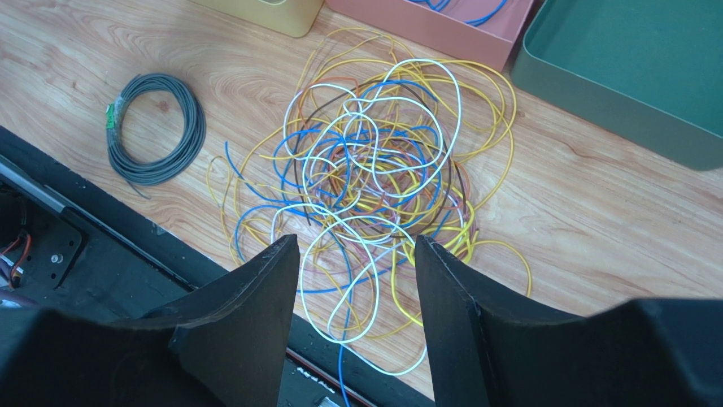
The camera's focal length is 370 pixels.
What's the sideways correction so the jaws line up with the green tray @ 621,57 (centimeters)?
right by 23.0 cm
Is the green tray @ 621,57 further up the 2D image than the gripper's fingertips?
yes
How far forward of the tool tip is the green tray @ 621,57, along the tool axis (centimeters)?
roughly 21.5 cm
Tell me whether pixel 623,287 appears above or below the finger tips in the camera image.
below
